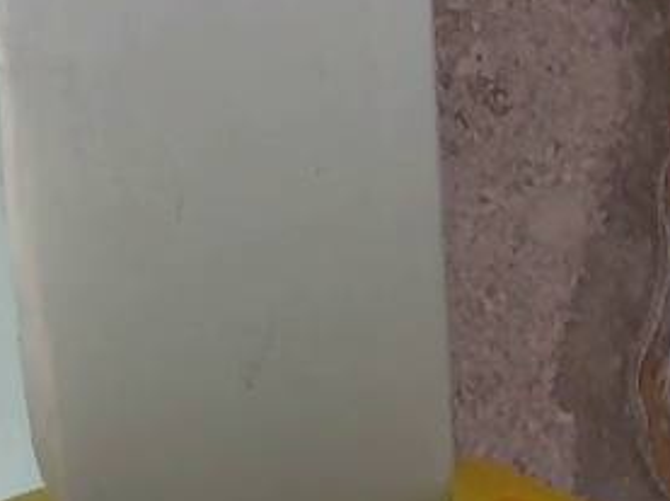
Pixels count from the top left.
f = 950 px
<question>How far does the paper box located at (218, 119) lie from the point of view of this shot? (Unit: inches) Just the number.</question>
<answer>3.1</answer>
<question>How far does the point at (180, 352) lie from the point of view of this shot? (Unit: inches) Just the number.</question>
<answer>3.1</answer>
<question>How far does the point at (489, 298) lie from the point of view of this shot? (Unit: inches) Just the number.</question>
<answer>7.6</answer>
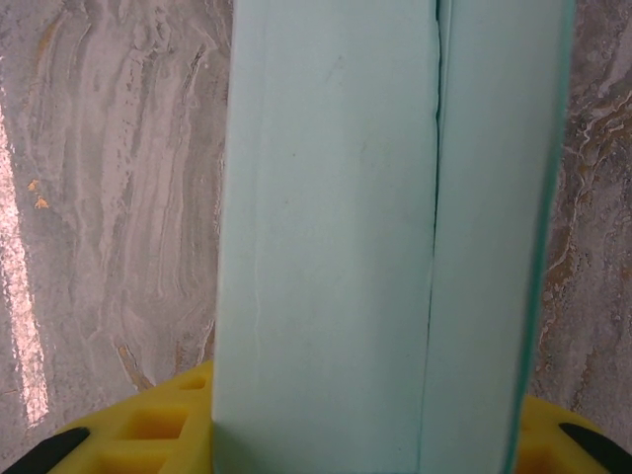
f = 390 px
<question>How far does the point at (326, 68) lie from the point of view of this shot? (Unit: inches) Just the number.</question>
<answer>2.7</answer>
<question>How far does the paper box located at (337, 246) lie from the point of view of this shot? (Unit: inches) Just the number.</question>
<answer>2.6</answer>
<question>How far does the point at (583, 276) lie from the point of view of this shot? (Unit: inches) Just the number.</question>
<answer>8.0</answer>
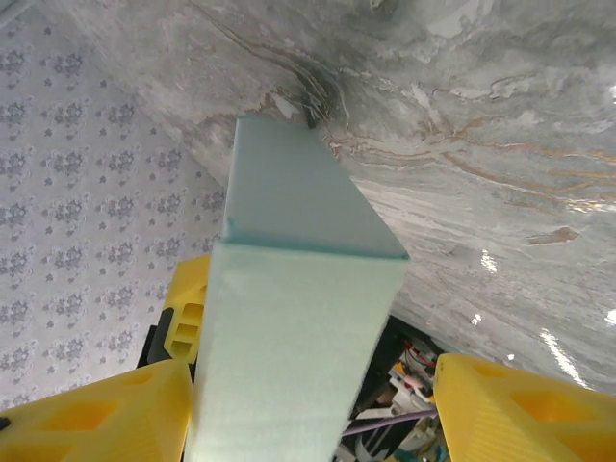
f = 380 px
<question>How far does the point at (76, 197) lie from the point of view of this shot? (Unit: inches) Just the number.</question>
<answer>26.5</answer>
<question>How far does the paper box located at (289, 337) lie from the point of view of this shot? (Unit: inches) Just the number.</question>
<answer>3.3</answer>
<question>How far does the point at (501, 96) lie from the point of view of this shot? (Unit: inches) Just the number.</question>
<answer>4.1</answer>
